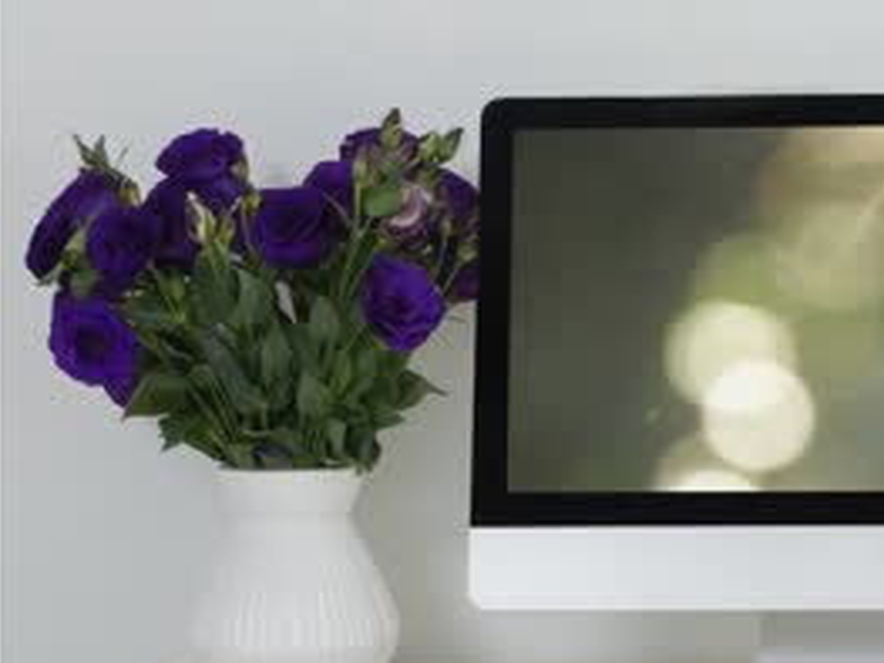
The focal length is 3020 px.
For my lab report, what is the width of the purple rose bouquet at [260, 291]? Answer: 1 ft
